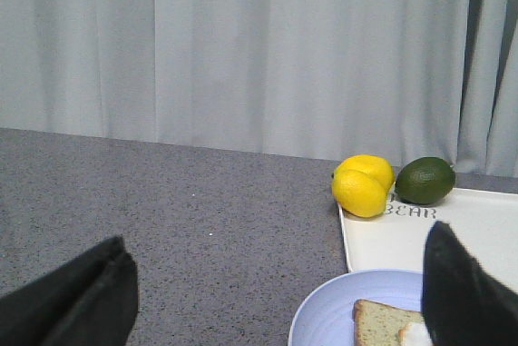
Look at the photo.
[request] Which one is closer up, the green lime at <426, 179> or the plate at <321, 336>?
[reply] Closer: the plate
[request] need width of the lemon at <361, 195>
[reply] About 5.4cm.
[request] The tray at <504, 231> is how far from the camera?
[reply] It's 61.5cm away.
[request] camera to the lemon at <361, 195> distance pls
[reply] The lemon at <361, 195> sits about 57.2cm away.
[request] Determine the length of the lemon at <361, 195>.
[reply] 7.6cm.
